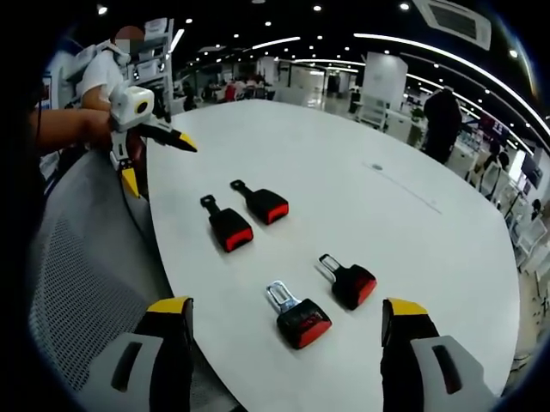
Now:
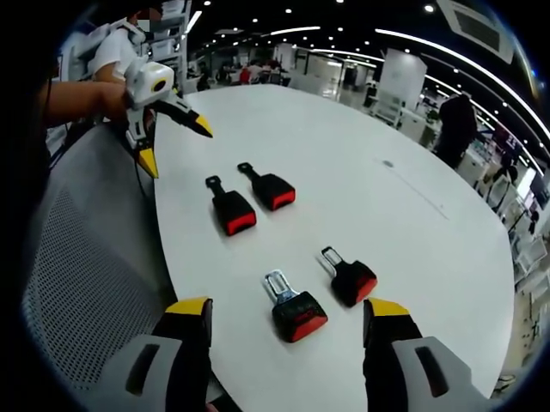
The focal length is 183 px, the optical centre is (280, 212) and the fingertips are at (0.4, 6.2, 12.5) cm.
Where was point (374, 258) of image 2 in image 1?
[372, 261]
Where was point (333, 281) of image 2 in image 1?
[333, 286]
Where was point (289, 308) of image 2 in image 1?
[293, 317]
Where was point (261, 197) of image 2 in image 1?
[256, 212]
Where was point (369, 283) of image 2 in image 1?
[369, 285]
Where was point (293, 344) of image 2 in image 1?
[300, 350]
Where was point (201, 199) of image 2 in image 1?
[198, 219]
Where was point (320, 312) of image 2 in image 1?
[324, 317]
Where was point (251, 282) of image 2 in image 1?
[253, 295]
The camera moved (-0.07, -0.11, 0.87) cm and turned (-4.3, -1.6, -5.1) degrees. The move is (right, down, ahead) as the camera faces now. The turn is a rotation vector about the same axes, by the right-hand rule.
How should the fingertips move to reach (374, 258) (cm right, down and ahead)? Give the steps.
In image 1: (372, 261)
Lens distortion: too large to triangulate
Estimated depth ~ 25.9 cm
Right of the camera ~ 15.1 cm
Down from the camera ~ 7.5 cm
From the fingertips = (right, down, depth) - fingertips = (15.1, 7.5, 25.9) - (0.4, 6.2, 12.5) = (14.7, 1.3, 13.4) cm
Between the fingers? no
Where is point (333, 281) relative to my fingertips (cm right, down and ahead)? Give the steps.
In image 1: (333, 286)
Lens distortion: small
Without the rotation = (333, 286) rotated by (4.3, 1.6, 5.1) degrees = (331, 275)
Shift in y = 275 - 281 = -6 px, too small to triangulate
Estimated depth ~ 22.2 cm
Right of the camera ~ 6.9 cm
Down from the camera ~ 9.1 cm
From the fingertips = (right, down, depth) - fingertips = (6.9, 9.1, 22.2) - (0.4, 6.2, 12.5) = (6.5, 2.9, 9.7) cm
Between the fingers? no
